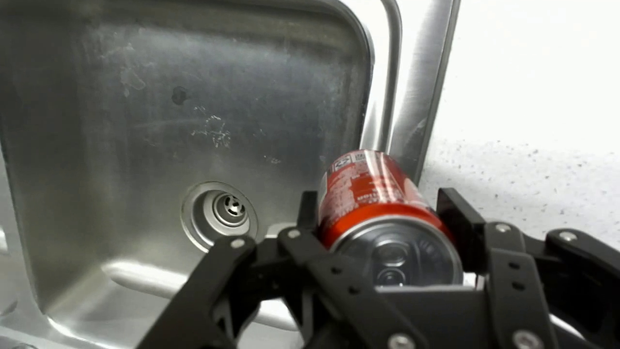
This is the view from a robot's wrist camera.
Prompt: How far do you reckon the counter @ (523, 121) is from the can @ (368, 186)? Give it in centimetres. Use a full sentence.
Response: The straight-line distance between the counter @ (523, 121) and the can @ (368, 186) is 15.9 cm.

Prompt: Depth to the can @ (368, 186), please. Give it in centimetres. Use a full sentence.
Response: Looking through the camera, the can @ (368, 186) is about 16.0 cm away.

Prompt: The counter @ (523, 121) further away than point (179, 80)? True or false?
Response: false

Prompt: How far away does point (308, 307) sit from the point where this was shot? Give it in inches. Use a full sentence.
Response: The depth of point (308, 307) is 4.1 in.

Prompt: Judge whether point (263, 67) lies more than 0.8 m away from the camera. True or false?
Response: false

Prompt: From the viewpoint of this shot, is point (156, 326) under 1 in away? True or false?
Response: false

